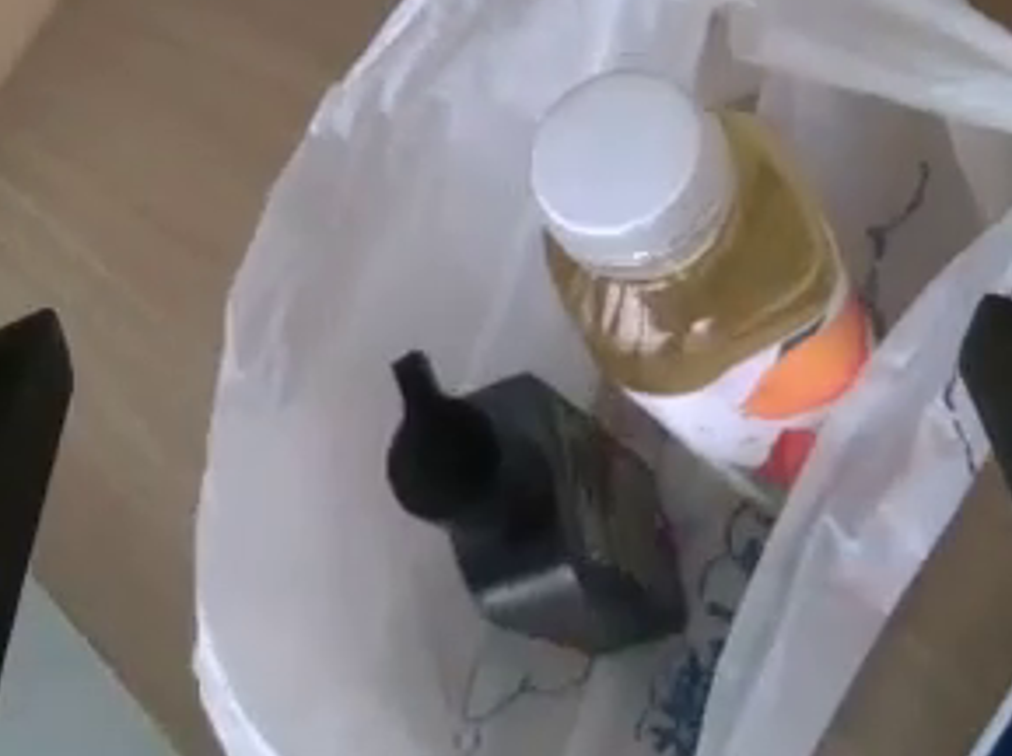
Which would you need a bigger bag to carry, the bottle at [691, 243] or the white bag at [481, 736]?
the white bag
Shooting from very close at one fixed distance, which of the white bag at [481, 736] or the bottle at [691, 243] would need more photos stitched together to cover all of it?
the white bag
